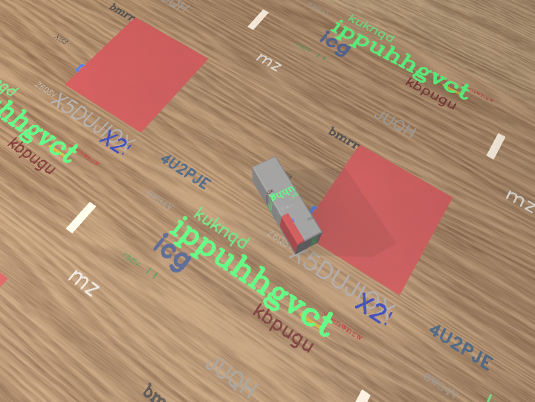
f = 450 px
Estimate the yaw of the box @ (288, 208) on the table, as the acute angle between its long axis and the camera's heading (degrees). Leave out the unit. 32
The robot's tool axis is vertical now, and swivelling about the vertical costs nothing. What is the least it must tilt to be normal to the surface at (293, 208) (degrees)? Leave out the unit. 0
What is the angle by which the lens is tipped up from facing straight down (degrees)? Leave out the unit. 23
